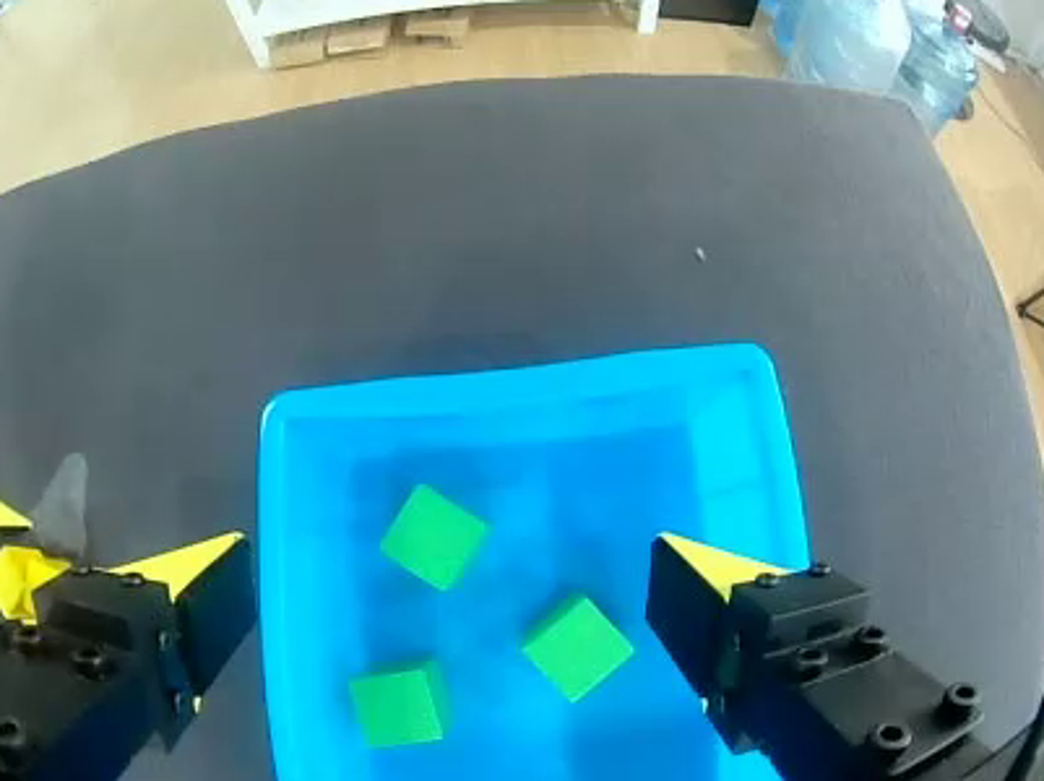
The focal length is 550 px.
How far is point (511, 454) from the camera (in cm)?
22.7
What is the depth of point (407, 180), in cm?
28.5
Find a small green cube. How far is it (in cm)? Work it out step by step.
Pixel: (433, 540)
Edge pixels: (397, 515), (469, 561)
Size in the image = sqrt((469 - 397)^2 + (561 - 515)^2) = 85 px
Actual size: about 3.2 cm
Distance = focal length * actual size / size in the image = 550 * 3.2 / 85 = 20.7 cm
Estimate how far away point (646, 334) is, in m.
0.244
